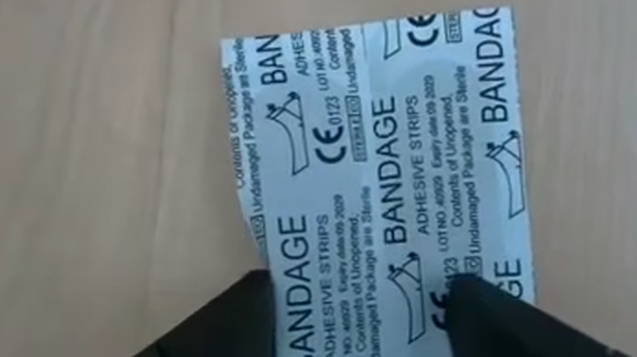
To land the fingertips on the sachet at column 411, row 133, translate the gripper 0.7 cm right, 3.1 cm up and 0.1 cm back.
